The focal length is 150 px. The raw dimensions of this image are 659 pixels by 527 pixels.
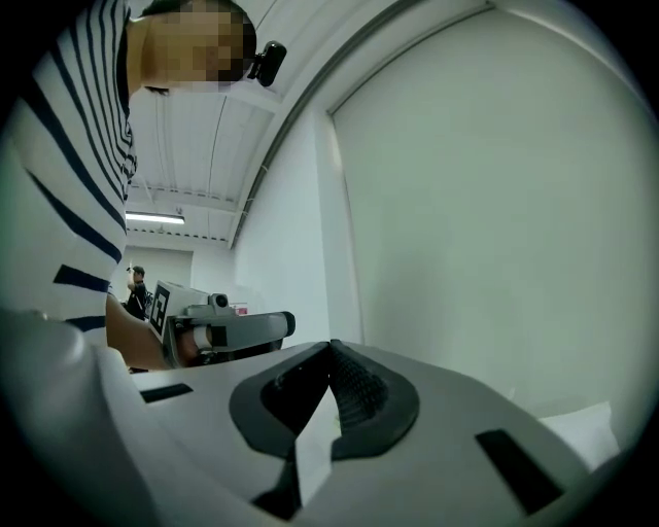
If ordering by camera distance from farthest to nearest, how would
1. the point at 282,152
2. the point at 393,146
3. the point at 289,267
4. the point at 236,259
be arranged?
the point at 236,259 > the point at 282,152 > the point at 289,267 > the point at 393,146

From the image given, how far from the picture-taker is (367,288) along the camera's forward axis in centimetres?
61.5

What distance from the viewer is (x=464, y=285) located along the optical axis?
1.145 ft

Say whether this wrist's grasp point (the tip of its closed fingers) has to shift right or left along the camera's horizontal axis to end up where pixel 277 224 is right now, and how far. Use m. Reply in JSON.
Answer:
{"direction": "left", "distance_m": 0.370}

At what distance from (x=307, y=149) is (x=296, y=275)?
2.510ft

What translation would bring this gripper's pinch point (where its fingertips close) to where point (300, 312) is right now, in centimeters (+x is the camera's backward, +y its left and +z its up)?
(-59.3, 13.3, -17.4)

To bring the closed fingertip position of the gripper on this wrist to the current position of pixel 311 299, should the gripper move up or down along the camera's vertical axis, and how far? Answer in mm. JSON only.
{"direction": "down", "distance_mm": 93}

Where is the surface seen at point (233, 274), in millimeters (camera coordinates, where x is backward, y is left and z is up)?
(-3125, 2154, -235)

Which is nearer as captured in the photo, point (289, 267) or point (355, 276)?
point (355, 276)

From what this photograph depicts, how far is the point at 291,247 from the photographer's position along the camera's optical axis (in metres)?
0.828

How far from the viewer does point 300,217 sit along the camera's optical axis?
0.786 meters

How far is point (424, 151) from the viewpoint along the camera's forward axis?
1.486ft

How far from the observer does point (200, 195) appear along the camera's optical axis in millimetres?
1910

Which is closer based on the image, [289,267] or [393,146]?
[393,146]

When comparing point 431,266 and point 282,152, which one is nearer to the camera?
point 431,266

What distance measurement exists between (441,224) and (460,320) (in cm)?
28.8

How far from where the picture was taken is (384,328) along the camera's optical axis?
0.530m

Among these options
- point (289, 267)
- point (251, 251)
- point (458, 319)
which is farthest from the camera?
point (251, 251)

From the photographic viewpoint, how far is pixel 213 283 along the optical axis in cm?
308.2

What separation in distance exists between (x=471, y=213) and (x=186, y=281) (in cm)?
443.8

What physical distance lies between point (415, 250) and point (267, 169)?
1.901m

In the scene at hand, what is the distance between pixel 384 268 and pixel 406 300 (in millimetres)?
141

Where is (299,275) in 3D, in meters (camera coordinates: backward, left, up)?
(-0.731, 0.149, -0.055)

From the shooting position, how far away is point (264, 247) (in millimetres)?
1273

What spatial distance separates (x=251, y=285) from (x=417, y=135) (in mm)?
1777

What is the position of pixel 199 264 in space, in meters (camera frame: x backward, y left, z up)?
(-3.002, 3.057, -0.006)

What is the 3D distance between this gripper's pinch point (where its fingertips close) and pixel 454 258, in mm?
459
